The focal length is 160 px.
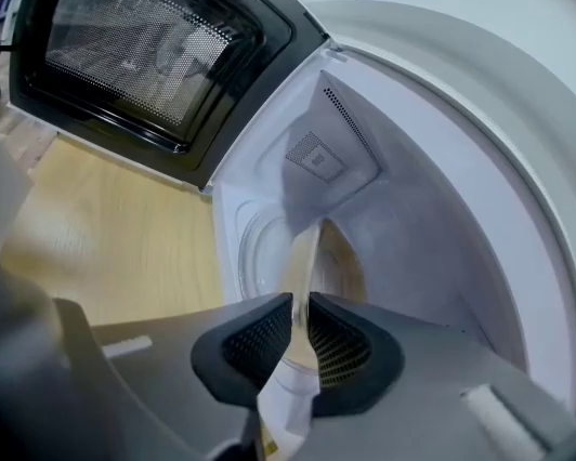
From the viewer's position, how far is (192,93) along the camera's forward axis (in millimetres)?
126

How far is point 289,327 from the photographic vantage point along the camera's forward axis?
11.0cm

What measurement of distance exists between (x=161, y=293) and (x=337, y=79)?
0.826 feet

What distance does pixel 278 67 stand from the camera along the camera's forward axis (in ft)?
0.356

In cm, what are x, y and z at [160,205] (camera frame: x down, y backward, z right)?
(-2.9, -17.8, -16.0)

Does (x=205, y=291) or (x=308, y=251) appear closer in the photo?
(x=308, y=251)

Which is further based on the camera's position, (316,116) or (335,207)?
(335,207)

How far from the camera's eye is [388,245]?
0.950 feet

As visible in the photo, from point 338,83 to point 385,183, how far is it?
24.5cm

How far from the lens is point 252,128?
6.17 inches

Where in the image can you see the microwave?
(445, 214)

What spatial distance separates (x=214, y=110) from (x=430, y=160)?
0.188 meters

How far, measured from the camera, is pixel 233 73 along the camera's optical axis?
111 mm

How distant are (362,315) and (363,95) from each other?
130 mm

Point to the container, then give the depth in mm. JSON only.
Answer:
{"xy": [301, 263], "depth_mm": 146}

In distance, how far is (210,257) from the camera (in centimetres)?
19.8

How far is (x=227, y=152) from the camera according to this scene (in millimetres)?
180

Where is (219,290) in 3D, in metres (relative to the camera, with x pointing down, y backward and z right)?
(0.072, -0.185, -0.082)

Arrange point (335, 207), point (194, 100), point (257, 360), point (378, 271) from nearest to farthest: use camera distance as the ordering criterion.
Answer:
point (257, 360) < point (194, 100) < point (378, 271) < point (335, 207)
